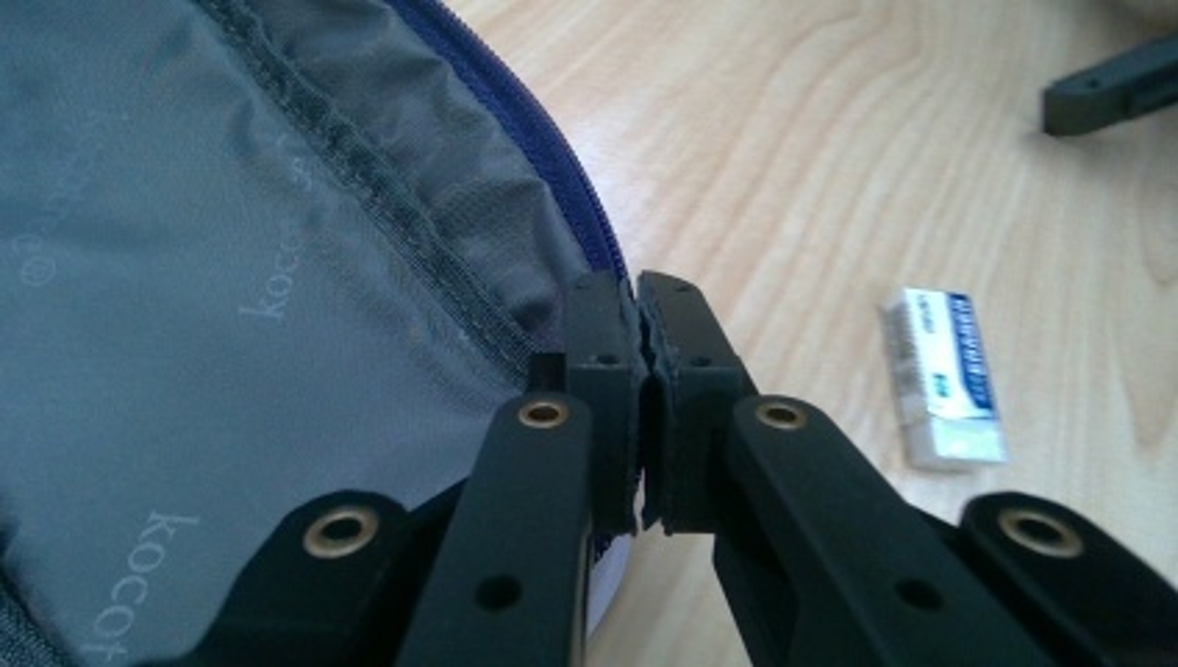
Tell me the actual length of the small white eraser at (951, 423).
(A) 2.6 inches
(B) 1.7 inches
(B) 1.7 inches
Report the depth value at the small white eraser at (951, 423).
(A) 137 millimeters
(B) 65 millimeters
(A) 137 millimeters
